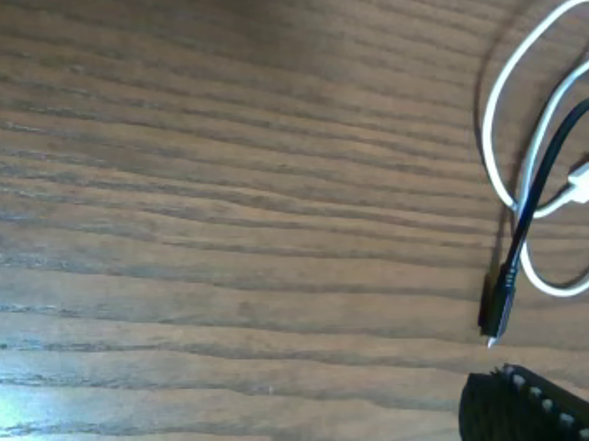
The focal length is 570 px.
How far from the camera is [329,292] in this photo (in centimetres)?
20.0

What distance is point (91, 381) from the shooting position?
156 millimetres

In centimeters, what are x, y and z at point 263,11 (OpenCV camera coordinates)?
(-0.9, -6.1, 16.3)

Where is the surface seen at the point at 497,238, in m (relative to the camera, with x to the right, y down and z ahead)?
(0.083, 0.007, 0.247)

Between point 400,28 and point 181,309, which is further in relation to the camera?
point 400,28

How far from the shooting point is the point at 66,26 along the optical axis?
0.132 m

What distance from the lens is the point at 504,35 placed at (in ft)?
0.736

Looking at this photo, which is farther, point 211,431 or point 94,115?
point 211,431

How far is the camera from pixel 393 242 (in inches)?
8.37

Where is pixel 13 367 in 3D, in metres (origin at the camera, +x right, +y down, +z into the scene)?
(-0.074, 0.039, 0.142)

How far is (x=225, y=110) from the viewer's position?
16.2cm

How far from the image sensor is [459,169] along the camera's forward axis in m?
0.225

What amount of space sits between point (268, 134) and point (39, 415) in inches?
4.10

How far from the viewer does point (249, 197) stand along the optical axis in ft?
0.568

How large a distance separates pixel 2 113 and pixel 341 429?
0.533 ft

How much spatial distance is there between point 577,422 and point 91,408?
0.125 metres

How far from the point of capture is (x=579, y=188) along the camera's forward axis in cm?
26.5

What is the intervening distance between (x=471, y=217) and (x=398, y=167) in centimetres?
4.7

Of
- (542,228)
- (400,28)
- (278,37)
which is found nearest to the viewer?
(278,37)

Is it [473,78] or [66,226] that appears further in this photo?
[473,78]

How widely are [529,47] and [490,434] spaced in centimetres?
17.7

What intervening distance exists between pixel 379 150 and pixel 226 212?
6.2 centimetres

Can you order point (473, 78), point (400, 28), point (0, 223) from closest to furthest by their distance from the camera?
point (0, 223), point (400, 28), point (473, 78)
